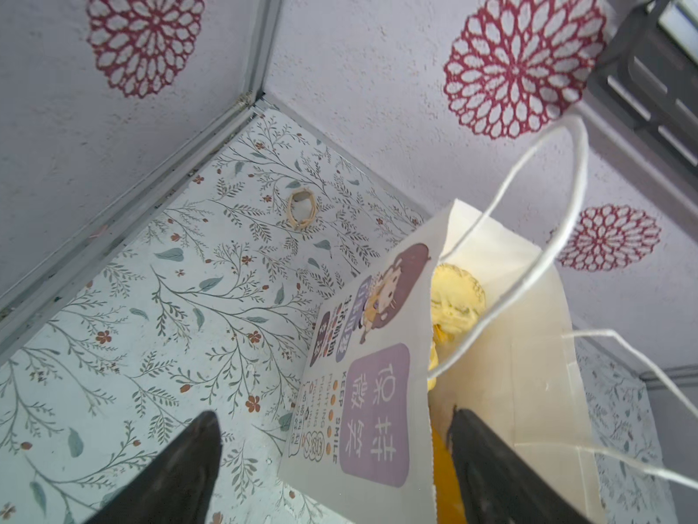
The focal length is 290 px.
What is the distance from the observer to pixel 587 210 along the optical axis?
0.574 metres

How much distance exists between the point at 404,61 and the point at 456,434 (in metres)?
0.550

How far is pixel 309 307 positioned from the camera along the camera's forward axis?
0.441 metres

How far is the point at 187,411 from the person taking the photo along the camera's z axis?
324 millimetres

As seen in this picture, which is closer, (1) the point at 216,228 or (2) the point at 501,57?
(1) the point at 216,228

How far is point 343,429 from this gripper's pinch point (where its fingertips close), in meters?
0.150

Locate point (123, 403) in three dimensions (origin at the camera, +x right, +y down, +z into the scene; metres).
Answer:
(-0.237, 0.139, 0.301)

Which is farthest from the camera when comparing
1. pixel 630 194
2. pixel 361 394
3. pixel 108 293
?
pixel 630 194

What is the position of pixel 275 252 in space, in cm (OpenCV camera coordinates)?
(-11.6, -1.4, 45.2)

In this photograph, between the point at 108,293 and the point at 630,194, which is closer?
the point at 108,293

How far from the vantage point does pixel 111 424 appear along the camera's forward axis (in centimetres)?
29.0

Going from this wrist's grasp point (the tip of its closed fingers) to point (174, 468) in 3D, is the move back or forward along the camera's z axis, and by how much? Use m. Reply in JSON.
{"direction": "back", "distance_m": 0.026}

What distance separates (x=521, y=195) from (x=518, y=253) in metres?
0.400

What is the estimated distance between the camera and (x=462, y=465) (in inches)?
3.49

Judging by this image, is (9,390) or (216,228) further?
(216,228)

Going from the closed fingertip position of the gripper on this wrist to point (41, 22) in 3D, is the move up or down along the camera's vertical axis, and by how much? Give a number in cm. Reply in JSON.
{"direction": "up", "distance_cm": 23.0}

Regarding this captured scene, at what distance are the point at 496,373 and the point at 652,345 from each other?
0.790 m

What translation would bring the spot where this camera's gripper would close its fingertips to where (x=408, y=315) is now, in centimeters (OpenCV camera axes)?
(4.3, -1.7, 10.4)

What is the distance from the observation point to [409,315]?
19.8 centimetres

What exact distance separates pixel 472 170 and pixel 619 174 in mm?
230

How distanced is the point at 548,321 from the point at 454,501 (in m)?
0.153

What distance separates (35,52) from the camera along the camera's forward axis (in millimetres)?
230

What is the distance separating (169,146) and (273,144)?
17.0cm

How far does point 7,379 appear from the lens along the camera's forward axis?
26.8cm

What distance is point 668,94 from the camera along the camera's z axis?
0.335 m

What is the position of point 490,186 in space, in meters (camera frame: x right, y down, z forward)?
(0.284, -0.145, 0.604)

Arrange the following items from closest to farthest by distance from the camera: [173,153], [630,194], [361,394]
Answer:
[361,394]
[173,153]
[630,194]
